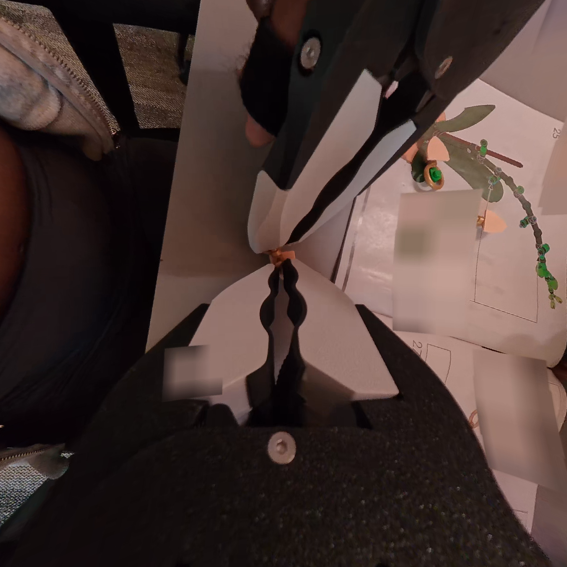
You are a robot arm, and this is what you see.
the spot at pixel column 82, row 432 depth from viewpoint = 23.3 cm
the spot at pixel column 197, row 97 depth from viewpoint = 15.2 cm
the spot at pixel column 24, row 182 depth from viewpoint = 16.3 cm
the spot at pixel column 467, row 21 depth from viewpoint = 6.6 cm
